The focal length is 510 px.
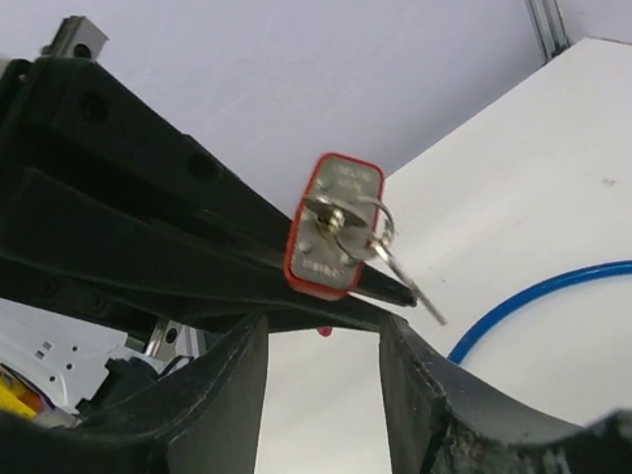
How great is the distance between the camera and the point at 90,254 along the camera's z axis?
0.422ft

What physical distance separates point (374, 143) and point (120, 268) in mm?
746

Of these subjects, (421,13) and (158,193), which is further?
(421,13)

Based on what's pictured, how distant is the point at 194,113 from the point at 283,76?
140mm

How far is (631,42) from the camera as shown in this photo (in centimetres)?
69.9

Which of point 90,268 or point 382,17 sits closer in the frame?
point 90,268

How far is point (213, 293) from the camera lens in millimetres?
146

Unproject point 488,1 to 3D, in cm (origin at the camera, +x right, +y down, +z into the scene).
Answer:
(26.3, -35.9, 78.8)

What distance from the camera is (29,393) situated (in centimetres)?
84.8

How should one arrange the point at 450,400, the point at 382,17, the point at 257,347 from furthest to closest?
the point at 382,17, the point at 257,347, the point at 450,400

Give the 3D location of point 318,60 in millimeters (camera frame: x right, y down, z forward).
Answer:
(4, -258, 761)

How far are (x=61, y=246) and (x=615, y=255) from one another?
1.632ft

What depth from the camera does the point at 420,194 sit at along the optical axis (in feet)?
2.36

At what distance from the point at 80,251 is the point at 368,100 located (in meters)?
0.73

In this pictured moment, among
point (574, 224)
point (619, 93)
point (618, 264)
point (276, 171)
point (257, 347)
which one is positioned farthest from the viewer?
point (276, 171)

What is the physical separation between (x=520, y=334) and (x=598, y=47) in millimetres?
500

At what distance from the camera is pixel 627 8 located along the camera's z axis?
669 mm

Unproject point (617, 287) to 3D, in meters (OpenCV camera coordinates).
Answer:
(0.274, 0.046, 0.454)

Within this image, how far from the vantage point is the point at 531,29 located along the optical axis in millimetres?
826

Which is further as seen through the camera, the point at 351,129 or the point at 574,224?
the point at 351,129

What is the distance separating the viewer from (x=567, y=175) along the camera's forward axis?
0.59 metres

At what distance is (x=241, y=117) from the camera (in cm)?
76.9

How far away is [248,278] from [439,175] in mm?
618
